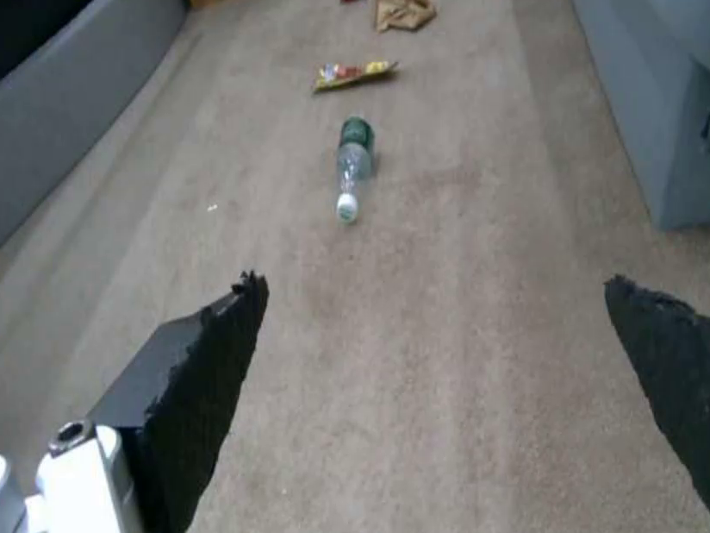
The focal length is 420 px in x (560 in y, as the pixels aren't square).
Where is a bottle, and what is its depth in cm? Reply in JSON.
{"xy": [357, 143], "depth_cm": 69.7}
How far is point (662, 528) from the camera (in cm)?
36.0
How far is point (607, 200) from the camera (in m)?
0.57
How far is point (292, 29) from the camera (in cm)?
119.1
